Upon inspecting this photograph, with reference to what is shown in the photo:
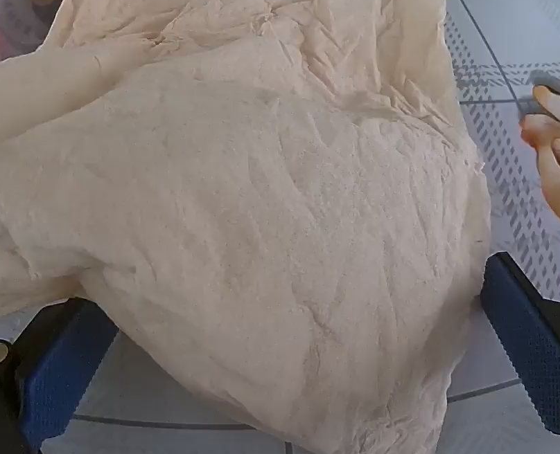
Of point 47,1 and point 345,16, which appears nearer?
point 345,16

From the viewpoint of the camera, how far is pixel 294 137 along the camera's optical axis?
8.8 centimetres

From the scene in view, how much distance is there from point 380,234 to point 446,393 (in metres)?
0.049

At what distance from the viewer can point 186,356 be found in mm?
80

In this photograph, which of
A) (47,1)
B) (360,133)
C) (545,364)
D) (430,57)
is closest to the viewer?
(545,364)

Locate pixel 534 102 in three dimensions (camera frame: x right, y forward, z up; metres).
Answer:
(0.099, 0.141, 0.045)

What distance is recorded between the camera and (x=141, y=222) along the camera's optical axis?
77 millimetres

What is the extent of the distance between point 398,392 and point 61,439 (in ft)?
0.297

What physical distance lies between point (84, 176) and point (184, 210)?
0.068 ft

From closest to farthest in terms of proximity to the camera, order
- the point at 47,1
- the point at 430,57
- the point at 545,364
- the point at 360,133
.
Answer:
1. the point at 545,364
2. the point at 360,133
3. the point at 430,57
4. the point at 47,1

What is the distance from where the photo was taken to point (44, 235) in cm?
7.1

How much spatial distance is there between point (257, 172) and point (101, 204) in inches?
1.22

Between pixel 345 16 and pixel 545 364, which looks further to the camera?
pixel 345 16

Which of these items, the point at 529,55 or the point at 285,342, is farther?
the point at 529,55

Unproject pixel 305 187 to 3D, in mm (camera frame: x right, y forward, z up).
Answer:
(5, 87, 8)

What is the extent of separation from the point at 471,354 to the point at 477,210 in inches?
1.56

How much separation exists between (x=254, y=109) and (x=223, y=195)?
21 millimetres

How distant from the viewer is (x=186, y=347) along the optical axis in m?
0.080

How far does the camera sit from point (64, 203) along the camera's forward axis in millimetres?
73

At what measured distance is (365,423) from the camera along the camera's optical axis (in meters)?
0.092

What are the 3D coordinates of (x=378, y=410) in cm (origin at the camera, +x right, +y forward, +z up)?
(2.2, 9.3, -4.4)

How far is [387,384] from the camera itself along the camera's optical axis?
0.305 feet

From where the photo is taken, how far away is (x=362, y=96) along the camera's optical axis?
0.361 ft
